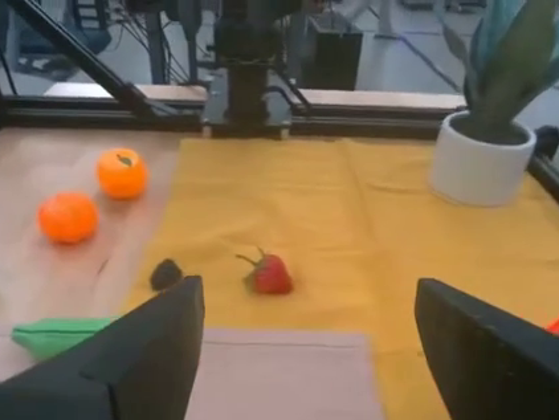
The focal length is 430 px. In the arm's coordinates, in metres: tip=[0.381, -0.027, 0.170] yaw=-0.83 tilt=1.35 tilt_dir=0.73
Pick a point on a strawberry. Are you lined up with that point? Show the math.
Strawberry: at (266, 280)
Spot straight below the gripper: below the picture
Offset right in the picture ≈ -0.005 m
Offset up in the picture ≈ 0.197 m
Picture right, in the arm's axes = (cos(yaw), sin(yaw)) = (cos(-0.83), sin(-0.83)) = (0.675, -0.738)
Picture up, in the arm's axes = (-sin(yaw), cos(yaw)) = (0.738, 0.675)
Move = offset right · picture right + offset up · picture up = -0.005 · (0.675, -0.738) + 0.197 · (0.738, 0.675) = (0.142, 0.137) m
New position = tip + move = (0.381, -0.027) + (0.142, 0.137) = (0.523, 0.110) m
Distance to move = √(0.142² + 0.137²) = 0.197 m
Lined up (within 0.02 m)? 0.197 ≥ 0.02, so no
